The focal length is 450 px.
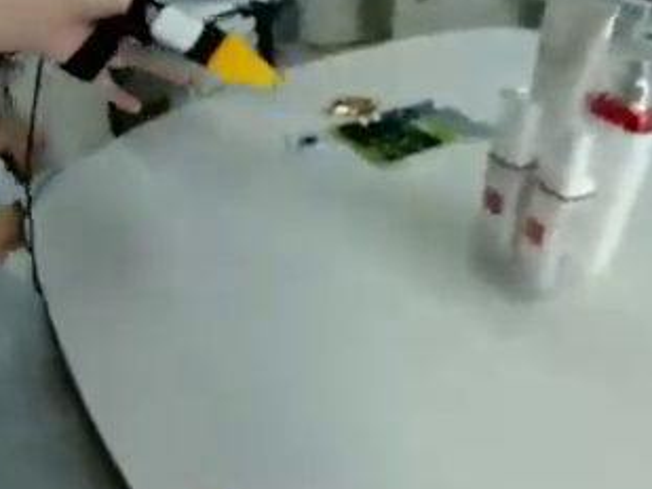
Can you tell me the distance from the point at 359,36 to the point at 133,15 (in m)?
3.690

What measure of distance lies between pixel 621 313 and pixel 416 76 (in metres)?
0.505

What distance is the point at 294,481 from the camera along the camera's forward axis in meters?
0.189

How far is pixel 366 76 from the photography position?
656 mm

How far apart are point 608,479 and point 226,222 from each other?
32.5 cm

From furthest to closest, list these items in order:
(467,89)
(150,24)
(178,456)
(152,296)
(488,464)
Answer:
(467,89)
(152,296)
(150,24)
(178,456)
(488,464)

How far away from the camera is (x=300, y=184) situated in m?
0.400

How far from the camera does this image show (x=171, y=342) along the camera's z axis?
27.0 centimetres

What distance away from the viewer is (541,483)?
0.547 feet

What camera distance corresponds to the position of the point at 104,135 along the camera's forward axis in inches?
64.82

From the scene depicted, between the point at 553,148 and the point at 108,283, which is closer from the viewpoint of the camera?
the point at 553,148

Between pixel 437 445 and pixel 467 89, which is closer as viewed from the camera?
pixel 437 445

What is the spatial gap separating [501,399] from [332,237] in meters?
0.173

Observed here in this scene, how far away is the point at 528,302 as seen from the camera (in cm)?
25.9

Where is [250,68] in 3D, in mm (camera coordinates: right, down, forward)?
(-55, -114, 275)

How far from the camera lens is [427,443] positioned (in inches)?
7.67

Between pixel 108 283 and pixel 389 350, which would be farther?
pixel 108 283

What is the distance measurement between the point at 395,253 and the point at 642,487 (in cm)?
21.6

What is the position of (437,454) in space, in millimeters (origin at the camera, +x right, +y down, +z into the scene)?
(50, 99, 189)

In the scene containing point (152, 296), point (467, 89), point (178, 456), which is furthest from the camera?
point (467, 89)

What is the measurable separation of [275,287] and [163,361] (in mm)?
88

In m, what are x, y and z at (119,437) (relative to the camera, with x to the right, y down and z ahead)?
(-0.124, 0.100, 0.219)

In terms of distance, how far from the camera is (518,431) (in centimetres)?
19.1
